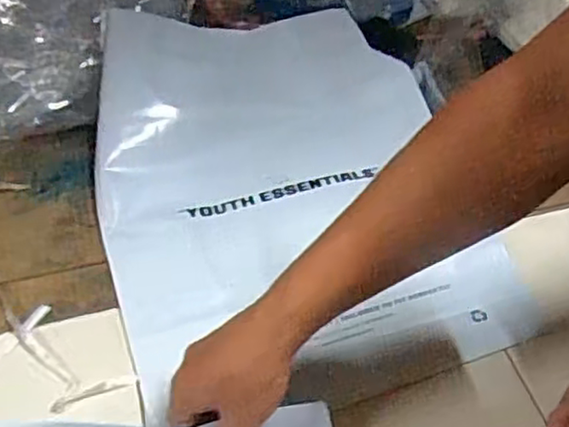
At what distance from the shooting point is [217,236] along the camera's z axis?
0.655 meters

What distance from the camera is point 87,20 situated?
2.366 feet

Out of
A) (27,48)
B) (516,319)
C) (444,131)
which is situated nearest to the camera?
(444,131)

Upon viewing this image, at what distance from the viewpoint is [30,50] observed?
71.1cm

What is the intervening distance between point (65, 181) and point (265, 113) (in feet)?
0.716

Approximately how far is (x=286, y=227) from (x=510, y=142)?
0.309 metres

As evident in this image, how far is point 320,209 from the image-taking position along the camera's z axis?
67.6 centimetres

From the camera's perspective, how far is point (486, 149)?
1.298 feet

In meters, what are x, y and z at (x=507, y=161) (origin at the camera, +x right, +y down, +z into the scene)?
(0.133, -0.031, 0.397)

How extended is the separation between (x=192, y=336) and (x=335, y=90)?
1.112 ft

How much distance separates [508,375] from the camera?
0.550m

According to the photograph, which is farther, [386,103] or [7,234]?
[386,103]

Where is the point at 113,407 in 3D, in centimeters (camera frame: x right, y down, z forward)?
(-13.0, 14.8, 52.9)

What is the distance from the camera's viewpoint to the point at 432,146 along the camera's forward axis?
40.3 centimetres

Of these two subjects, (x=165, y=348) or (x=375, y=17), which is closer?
(x=165, y=348)

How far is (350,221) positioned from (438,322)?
0.215 meters

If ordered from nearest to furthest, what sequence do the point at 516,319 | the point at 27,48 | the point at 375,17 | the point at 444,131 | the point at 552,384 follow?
the point at 444,131
the point at 552,384
the point at 516,319
the point at 27,48
the point at 375,17

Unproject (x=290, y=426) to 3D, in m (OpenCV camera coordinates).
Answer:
(0.004, 0.149, 0.473)

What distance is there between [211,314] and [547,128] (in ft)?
1.097

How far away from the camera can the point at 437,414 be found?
53.2 cm

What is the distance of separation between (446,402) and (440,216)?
19.9 cm

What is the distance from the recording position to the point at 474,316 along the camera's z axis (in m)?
0.595
